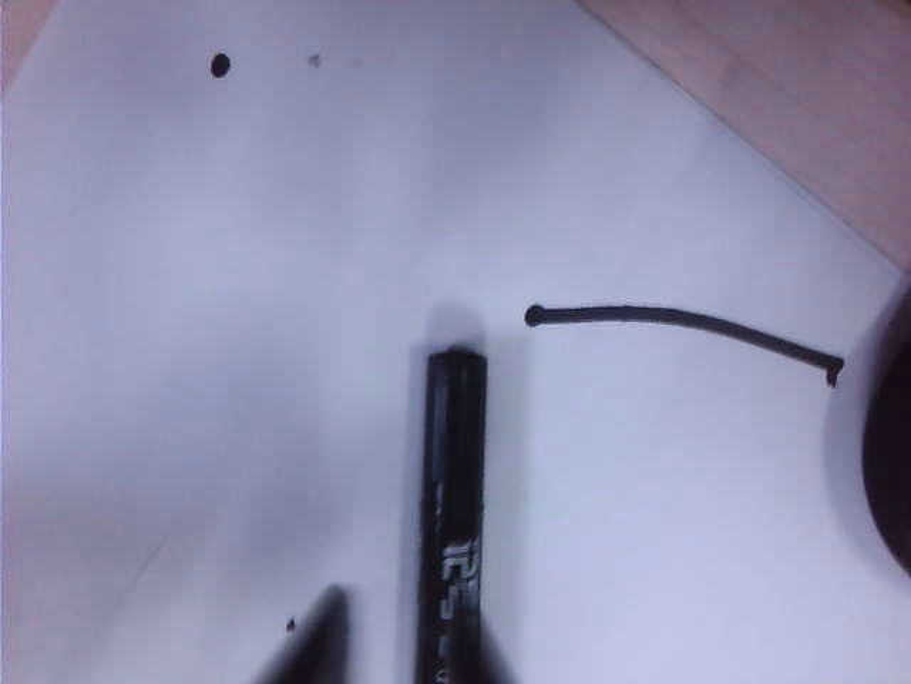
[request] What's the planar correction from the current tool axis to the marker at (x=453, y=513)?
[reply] Right 0.5 centimeters, down 3.6 centimeters.
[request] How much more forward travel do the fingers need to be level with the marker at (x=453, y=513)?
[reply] 5.0 centimeters.
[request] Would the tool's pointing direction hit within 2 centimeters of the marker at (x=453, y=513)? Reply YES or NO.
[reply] NO
